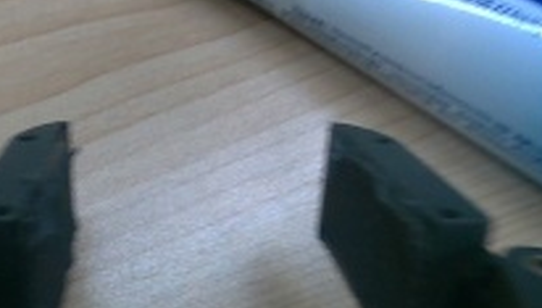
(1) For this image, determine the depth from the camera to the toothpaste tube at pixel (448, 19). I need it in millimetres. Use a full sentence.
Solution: The toothpaste tube at pixel (448, 19) is at a depth of 131 millimetres.
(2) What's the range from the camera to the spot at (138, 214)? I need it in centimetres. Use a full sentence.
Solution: The spot at (138, 214) sits 12.2 centimetres from the camera.
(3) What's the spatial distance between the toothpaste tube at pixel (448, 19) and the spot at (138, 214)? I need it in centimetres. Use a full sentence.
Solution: The direct distance between the toothpaste tube at pixel (448, 19) and the spot at (138, 214) works out to 7.8 centimetres.
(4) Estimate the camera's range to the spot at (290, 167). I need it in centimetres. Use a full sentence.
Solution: Relative to the camera, the spot at (290, 167) sits at a depth of 13.7 centimetres.
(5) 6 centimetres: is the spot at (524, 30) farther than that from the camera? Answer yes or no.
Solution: Yes.
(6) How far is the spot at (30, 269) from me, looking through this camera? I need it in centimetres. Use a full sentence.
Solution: The z-distance from the camera to the spot at (30, 269) is 7.0 centimetres.
